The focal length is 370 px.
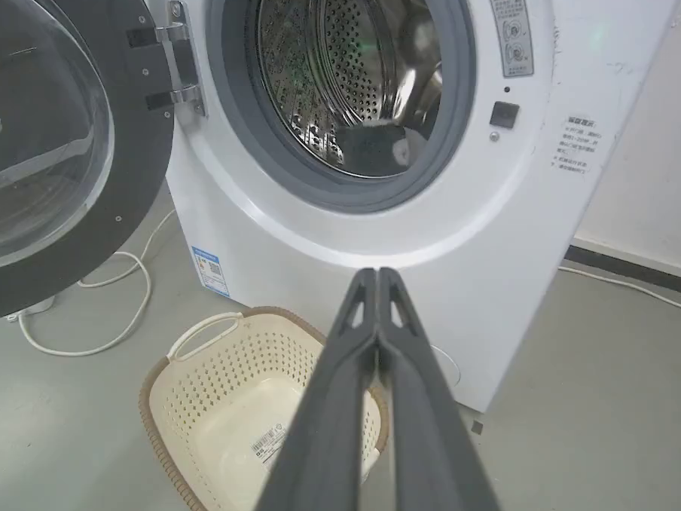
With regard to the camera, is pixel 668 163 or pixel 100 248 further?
pixel 668 163

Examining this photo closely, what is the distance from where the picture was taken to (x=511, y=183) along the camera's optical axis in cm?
35.9

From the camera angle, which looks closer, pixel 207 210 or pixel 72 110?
pixel 72 110

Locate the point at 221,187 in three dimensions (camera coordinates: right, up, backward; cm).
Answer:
(-18.4, 10.6, -58.9)

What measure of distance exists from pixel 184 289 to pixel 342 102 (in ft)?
1.794

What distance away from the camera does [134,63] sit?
1.465ft

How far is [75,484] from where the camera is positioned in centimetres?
53.7

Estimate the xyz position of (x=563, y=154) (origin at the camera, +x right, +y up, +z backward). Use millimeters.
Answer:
(197, 89, -311)

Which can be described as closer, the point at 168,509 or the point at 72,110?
the point at 72,110

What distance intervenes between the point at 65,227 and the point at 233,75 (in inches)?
10.79

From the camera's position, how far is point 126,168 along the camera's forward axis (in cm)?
47.5

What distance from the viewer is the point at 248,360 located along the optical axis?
627mm

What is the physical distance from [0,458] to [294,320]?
495 millimetres

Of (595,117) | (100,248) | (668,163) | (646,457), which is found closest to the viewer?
(595,117)

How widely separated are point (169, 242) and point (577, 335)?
0.994 m

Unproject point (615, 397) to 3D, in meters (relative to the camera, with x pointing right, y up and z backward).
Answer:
(0.494, -0.257, -0.619)

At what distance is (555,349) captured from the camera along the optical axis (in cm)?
70.8

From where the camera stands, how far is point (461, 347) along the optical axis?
1.687ft

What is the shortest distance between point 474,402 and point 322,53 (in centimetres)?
73.6

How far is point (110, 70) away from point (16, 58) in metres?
0.087

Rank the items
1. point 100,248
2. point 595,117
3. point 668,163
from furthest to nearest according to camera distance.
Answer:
1. point 668,163
2. point 100,248
3. point 595,117

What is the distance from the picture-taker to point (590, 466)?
53.4cm

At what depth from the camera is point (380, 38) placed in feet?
2.353
